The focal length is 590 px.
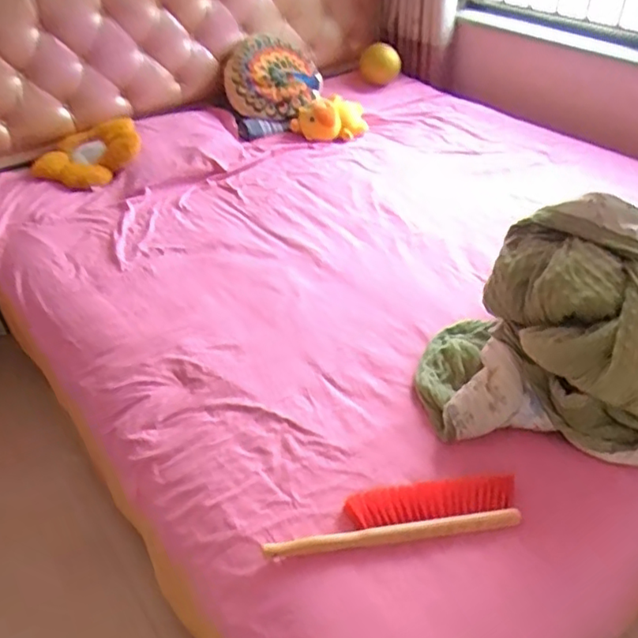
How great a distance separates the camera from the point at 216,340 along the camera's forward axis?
4.375 feet

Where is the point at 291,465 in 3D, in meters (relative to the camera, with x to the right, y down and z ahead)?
(-0.048, 0.258, 1.048)

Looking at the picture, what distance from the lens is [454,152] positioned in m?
2.190

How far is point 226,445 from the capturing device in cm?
111.2

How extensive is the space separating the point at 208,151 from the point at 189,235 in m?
0.338

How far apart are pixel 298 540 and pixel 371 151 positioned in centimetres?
158.5

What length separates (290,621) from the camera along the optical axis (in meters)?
0.856

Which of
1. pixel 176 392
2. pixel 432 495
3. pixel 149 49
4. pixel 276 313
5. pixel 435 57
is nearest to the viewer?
pixel 432 495

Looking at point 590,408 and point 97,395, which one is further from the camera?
point 97,395

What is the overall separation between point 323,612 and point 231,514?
233 millimetres

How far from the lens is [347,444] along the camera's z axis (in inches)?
43.68

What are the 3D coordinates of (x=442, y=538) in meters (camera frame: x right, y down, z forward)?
(0.192, 0.341, 0.923)

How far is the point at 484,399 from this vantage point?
1.057 m

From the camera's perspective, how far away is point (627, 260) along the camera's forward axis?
100.8 centimetres

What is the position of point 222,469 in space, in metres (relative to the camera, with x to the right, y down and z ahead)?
(-0.175, 0.272, 1.074)

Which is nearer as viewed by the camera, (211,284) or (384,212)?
(211,284)

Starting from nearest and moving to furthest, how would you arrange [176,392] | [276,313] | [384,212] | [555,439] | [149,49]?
[555,439]
[176,392]
[276,313]
[384,212]
[149,49]

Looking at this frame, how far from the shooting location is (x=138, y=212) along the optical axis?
180.9 centimetres

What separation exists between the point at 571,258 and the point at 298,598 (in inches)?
28.37

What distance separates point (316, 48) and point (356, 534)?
7.683 ft

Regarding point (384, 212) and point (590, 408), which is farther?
point (384, 212)

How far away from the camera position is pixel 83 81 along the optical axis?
194.6 centimetres

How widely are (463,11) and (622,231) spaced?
6.279ft
